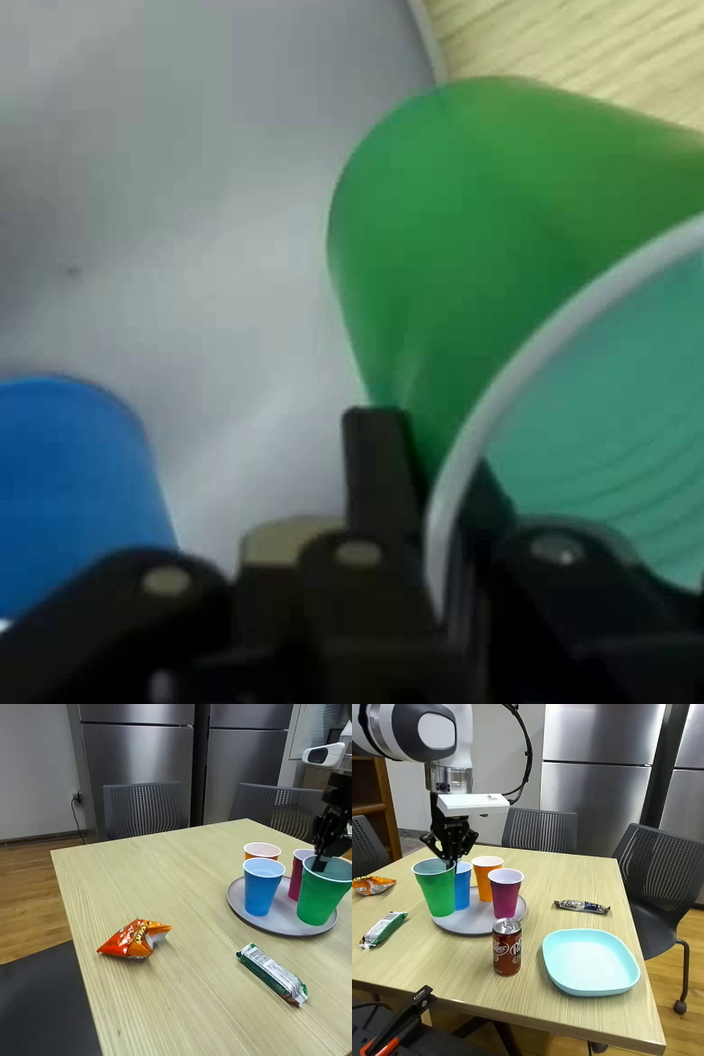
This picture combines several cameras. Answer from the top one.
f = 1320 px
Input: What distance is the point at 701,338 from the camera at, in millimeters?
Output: ~226 millimeters
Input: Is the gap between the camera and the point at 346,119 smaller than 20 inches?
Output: yes
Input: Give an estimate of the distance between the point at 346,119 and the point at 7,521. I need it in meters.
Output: ~0.124 meters
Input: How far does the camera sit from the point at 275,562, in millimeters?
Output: ~136 millimeters
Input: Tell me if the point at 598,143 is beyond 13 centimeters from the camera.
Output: yes
